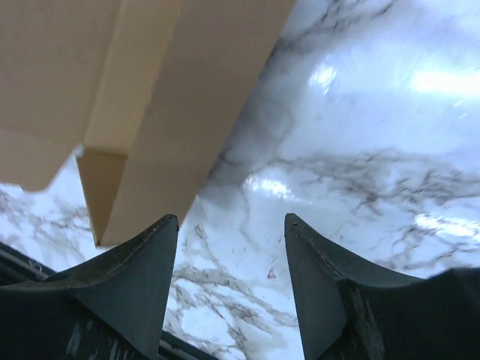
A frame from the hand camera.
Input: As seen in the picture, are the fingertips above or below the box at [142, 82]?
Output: The fingertips appear below the box at [142, 82] in the picture.
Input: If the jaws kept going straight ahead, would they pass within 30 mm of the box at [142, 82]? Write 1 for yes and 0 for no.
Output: 0
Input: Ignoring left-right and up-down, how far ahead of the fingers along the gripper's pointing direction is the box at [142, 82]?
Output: Still 0.115 m.
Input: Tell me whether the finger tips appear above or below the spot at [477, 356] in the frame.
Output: The finger tips appear above the spot at [477, 356] in the frame.
